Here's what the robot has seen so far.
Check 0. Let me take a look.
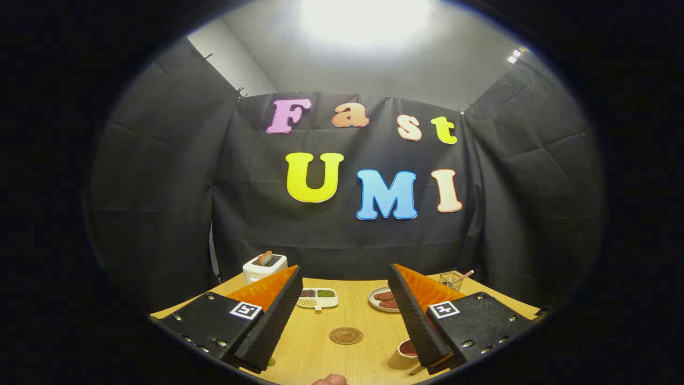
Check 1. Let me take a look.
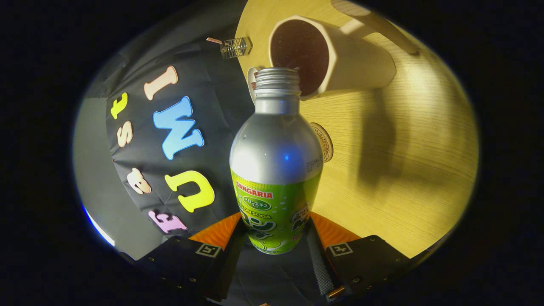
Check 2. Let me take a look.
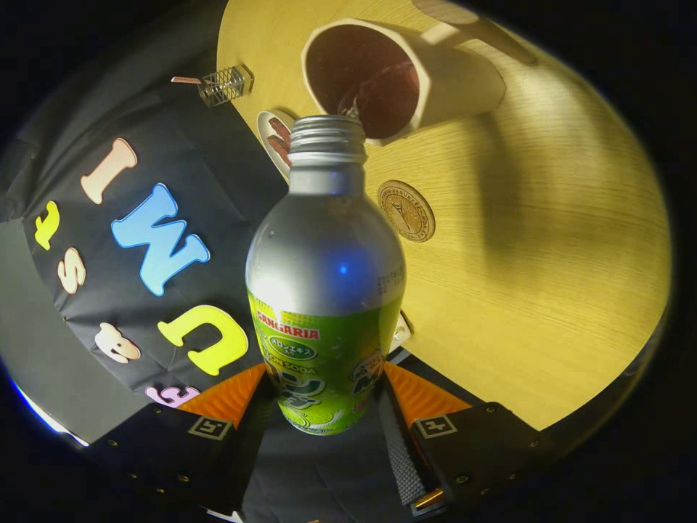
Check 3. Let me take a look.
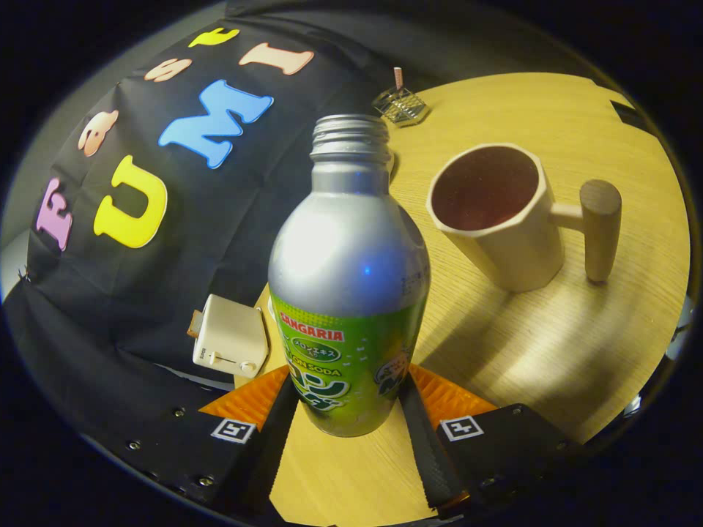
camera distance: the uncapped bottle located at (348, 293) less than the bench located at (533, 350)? yes
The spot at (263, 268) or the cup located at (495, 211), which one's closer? The cup located at (495, 211) is in front.
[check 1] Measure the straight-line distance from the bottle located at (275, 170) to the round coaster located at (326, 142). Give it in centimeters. My estimate is 25.4 cm.
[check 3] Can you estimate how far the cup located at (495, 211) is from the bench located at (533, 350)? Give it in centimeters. Close to 14.0 cm.
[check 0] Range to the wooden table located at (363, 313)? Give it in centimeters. About 46.5 cm.
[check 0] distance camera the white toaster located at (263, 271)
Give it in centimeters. Its depth is about 47.0 cm.
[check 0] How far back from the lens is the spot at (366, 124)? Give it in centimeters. 98.4 cm from the camera.
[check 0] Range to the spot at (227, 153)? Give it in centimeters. The camera is 86.1 cm from the spot at (227, 153).
